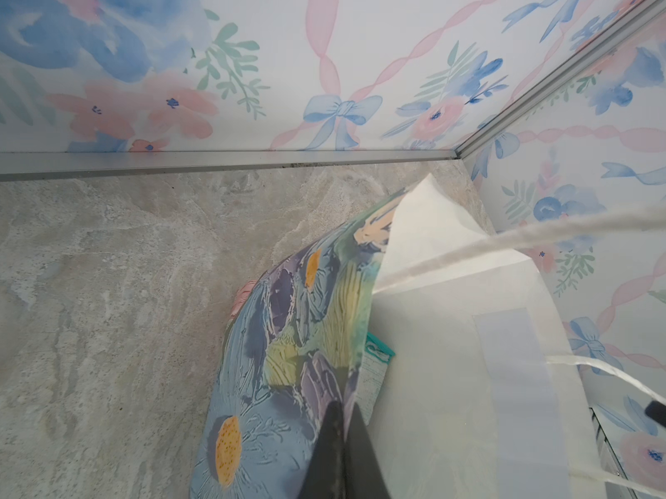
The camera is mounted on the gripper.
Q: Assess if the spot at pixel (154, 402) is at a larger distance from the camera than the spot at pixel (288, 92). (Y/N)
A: N
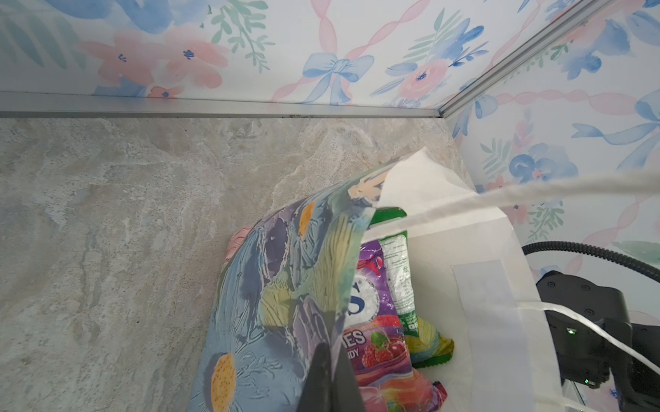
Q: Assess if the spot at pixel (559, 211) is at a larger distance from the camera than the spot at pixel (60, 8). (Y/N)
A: Y
